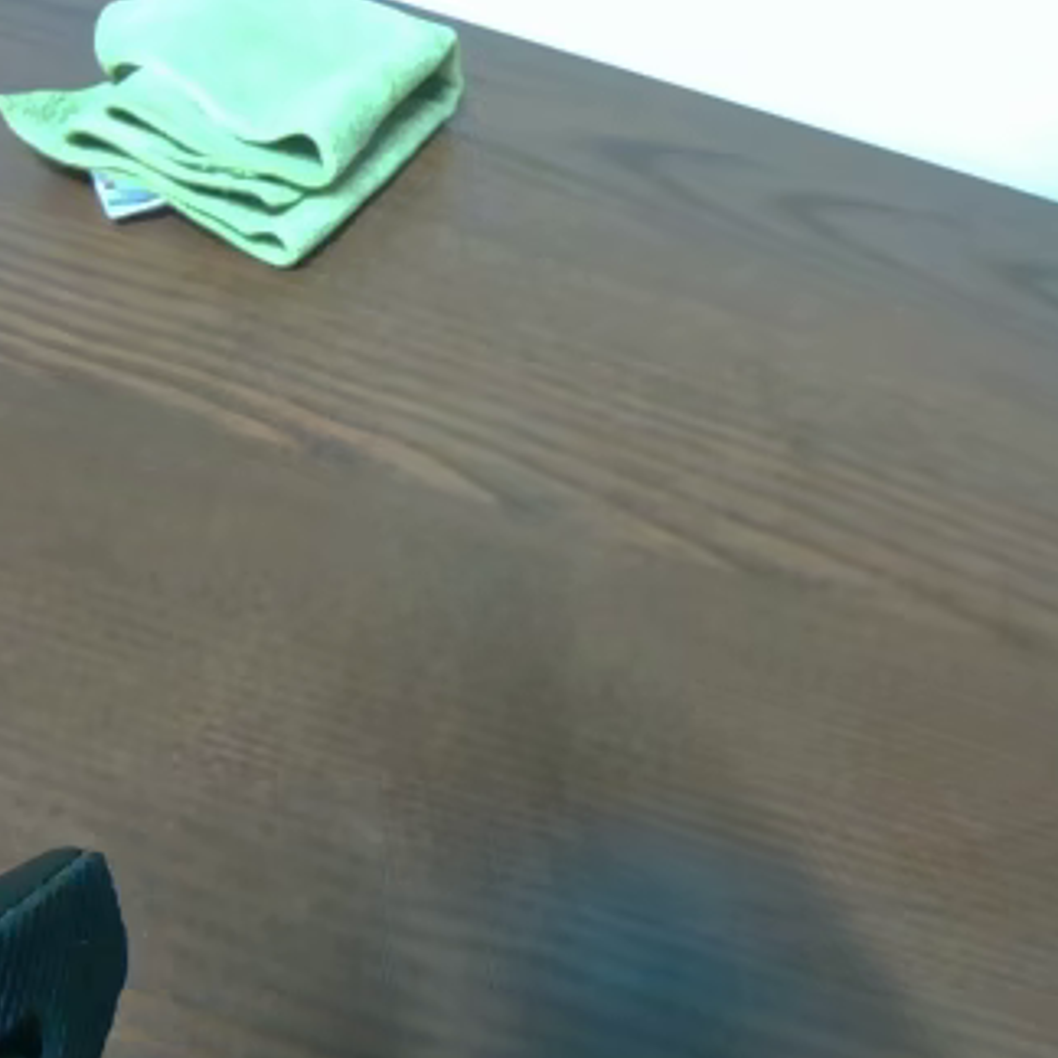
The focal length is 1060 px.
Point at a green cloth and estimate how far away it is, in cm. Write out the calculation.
Position in the image: (275, 93)
Endpoints: (99, 23), (400, 164)
Size in pixels = sqrt((400 - 99)**2 + (164 - 23)**2) = 332 px
Real size ~ 12.4 cm
Distance = focal length * real size / size in pixels = 1060 * 12.4 / 332 = 39.6 cm
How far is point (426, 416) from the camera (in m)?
0.34
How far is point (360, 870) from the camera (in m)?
0.23
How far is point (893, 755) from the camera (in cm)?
28.9
